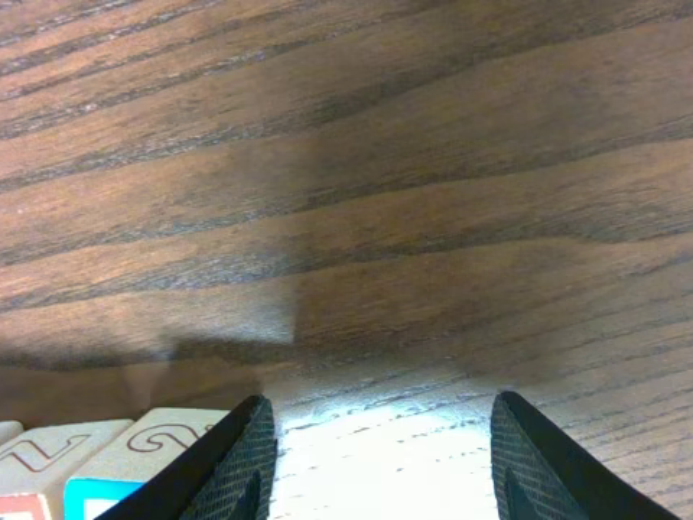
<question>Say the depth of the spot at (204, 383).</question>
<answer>12 centimeters.</answer>
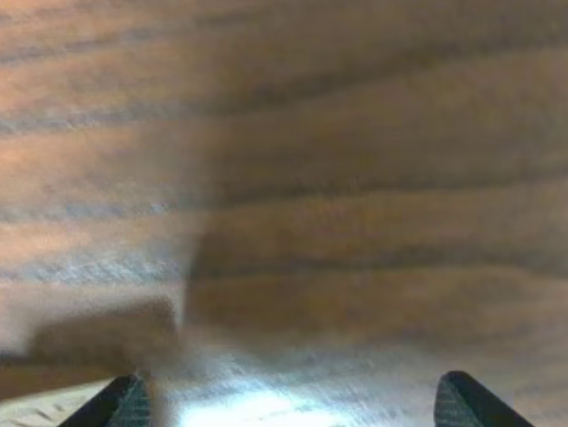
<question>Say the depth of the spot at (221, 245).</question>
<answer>11 centimeters.</answer>
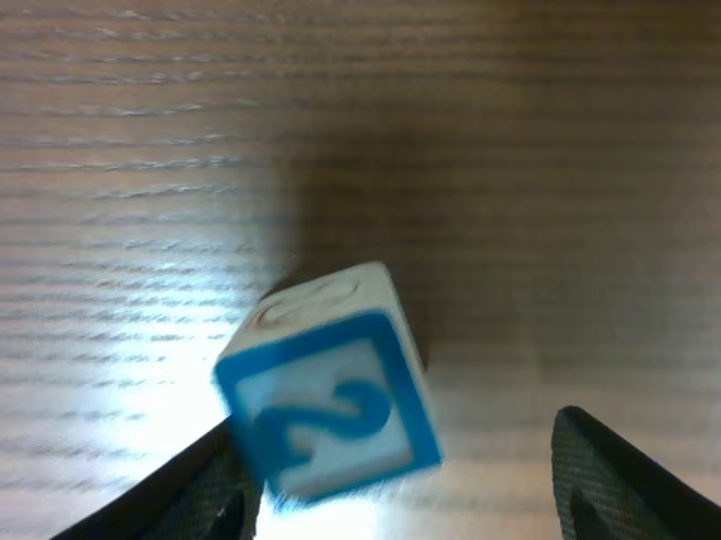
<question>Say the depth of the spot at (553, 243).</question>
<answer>10 centimeters.</answer>
